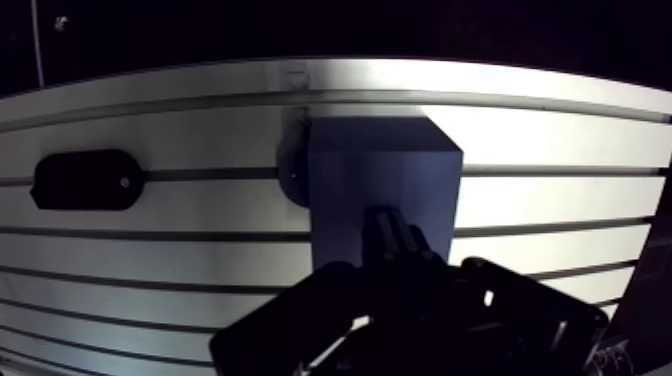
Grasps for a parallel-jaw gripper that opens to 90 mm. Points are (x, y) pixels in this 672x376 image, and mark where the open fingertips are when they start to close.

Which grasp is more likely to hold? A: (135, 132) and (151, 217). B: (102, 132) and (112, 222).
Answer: B

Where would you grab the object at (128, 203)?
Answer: [[71, 137], [92, 220]]

